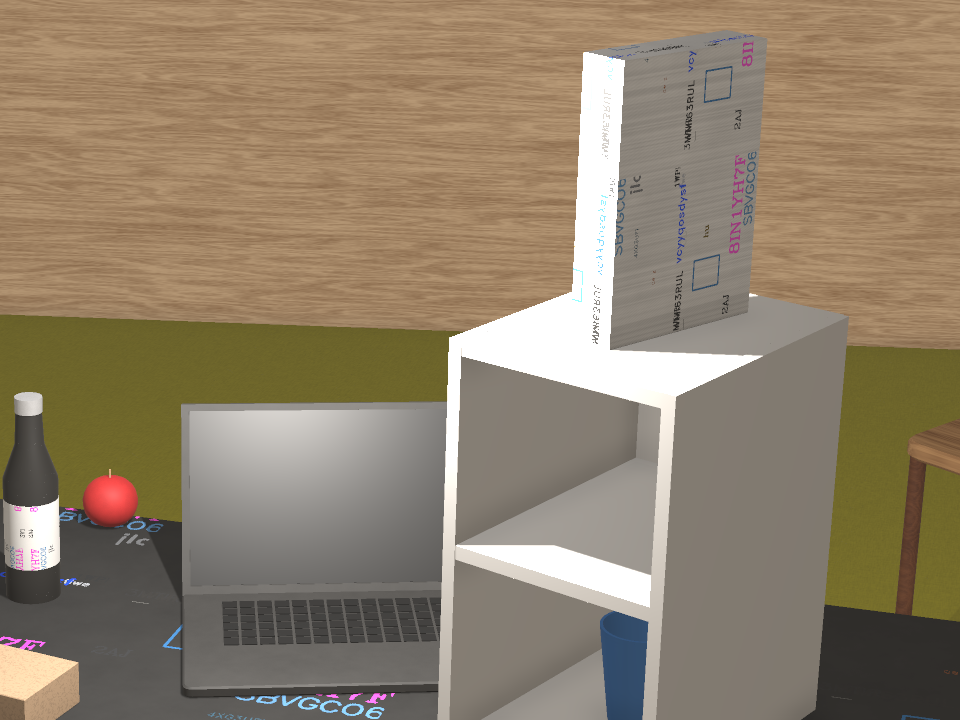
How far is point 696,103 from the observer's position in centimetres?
218.0

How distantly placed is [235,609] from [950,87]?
3.588 metres

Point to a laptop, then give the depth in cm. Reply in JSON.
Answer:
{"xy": [312, 547], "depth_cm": 265.7}

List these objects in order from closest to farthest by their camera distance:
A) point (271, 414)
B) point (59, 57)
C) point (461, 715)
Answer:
1. point (461, 715)
2. point (271, 414)
3. point (59, 57)

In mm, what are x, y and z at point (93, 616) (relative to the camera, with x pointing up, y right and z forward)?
(-279, -420, 2596)

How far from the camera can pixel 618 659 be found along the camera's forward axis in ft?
7.619

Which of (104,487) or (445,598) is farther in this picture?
(104,487)

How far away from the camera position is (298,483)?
2.670 m

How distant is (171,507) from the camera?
4.799 meters

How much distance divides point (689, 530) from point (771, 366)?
0.585 ft

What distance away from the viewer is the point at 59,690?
2.359 metres

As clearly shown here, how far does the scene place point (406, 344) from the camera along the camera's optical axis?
5.862 metres

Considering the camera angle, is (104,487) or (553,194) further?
(553,194)

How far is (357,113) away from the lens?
581.0cm

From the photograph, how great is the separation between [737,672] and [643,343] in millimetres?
335

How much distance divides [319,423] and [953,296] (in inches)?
138.60

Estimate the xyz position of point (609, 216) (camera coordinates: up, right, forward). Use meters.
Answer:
(0.129, 0.117, 2.148)

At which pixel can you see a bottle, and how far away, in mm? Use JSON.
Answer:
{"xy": [31, 510], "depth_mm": 2587}

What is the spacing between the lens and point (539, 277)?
5.931 metres
